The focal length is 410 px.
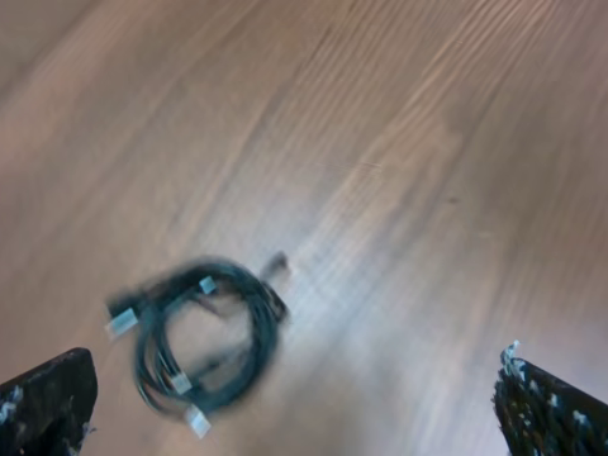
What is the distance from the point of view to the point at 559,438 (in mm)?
75

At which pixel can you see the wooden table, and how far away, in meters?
(427, 152), 0.418 meters

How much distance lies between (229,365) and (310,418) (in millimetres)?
84

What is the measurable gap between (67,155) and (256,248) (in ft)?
0.75

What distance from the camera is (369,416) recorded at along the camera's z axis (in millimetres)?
348

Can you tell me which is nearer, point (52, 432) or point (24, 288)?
point (52, 432)

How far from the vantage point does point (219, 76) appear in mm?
453

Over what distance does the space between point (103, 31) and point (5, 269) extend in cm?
28.9

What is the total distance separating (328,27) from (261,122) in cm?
14.2

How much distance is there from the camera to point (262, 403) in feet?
1.16

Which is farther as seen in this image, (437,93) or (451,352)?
(437,93)

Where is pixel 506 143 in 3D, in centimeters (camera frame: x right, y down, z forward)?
(20.6, -8.6, 41.9)

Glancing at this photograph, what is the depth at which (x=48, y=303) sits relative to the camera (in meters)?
0.39

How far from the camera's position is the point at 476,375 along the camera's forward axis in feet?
1.17

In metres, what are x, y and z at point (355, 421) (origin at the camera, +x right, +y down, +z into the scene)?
(0.043, 0.164, 0.348)

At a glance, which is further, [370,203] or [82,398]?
[370,203]

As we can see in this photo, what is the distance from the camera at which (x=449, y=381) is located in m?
0.35

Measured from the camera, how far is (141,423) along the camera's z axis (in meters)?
0.35
